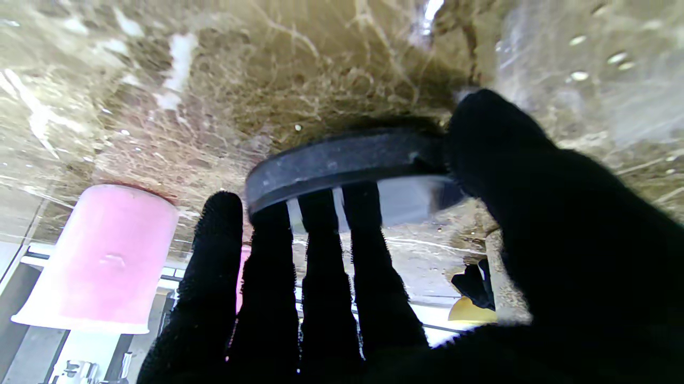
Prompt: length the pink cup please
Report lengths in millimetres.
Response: 80 mm

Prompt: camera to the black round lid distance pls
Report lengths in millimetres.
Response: 83 mm

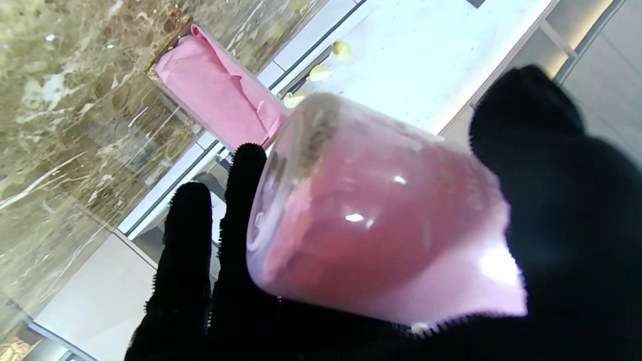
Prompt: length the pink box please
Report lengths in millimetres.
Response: 101 mm

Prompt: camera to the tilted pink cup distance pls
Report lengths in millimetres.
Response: 69 mm

